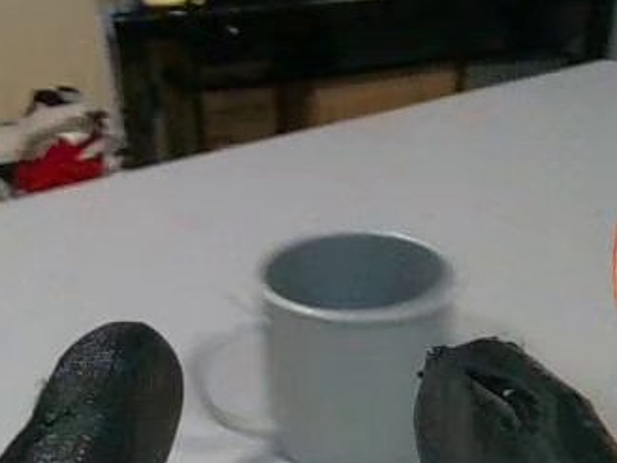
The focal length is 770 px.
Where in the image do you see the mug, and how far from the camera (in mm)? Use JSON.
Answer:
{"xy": [352, 345], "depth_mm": 295}

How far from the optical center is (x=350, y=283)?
0.36 metres

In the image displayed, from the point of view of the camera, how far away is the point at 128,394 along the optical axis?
0.08 metres

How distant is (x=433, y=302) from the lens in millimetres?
293

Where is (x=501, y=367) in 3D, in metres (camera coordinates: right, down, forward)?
(0.020, 0.014, 0.081)

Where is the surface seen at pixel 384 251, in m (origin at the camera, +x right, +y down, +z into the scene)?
(0.033, 0.010, 0.349)

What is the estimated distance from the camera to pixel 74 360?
8.3cm

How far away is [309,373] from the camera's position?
0.30m

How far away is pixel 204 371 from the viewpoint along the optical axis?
0.40 m

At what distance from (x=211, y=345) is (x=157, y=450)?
34.6 cm

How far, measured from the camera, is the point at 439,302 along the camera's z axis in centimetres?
29.4

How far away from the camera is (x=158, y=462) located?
0.08 meters
